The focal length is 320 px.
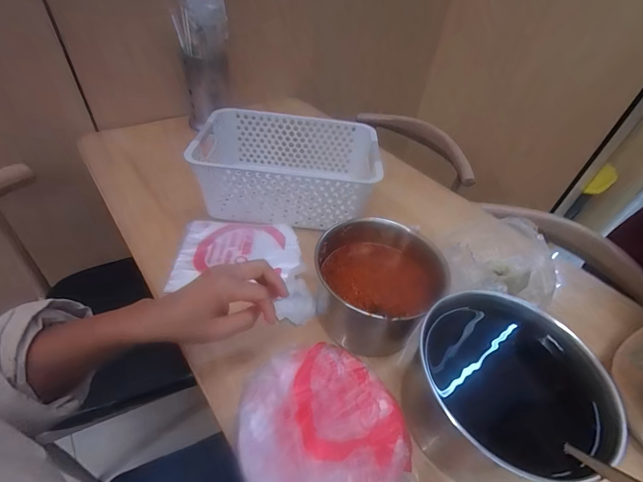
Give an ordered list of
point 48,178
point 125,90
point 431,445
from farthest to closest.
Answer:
point 125,90 → point 48,178 → point 431,445

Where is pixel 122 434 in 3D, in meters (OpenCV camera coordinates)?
(-0.531, 0.515, 0.858)

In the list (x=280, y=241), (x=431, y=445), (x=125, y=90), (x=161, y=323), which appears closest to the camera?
(x=161, y=323)

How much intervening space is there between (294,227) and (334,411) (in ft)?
1.06

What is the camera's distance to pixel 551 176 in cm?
105.6

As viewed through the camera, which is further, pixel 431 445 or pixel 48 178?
pixel 48 178

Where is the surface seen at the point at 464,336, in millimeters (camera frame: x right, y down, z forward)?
(156, 105, 351)

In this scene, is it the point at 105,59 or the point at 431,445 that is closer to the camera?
the point at 431,445

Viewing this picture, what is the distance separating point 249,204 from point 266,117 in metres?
0.18

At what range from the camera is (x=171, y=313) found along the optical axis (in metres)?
0.30

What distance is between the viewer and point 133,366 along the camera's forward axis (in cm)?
61.6

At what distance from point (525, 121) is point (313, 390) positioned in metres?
1.17

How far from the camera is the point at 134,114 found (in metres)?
0.89

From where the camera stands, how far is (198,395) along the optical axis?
92.3cm

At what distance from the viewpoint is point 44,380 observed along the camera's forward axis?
0.982ft

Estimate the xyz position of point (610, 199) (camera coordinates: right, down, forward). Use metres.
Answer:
(1.293, -0.188, 1.442)

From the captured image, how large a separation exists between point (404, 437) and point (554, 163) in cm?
111.9

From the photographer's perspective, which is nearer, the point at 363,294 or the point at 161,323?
the point at 161,323

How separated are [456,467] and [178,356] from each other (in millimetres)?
529

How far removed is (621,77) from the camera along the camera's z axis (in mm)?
905

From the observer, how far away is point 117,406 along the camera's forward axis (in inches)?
24.12

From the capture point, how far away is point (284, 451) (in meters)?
0.26

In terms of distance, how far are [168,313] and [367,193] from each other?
32.8cm
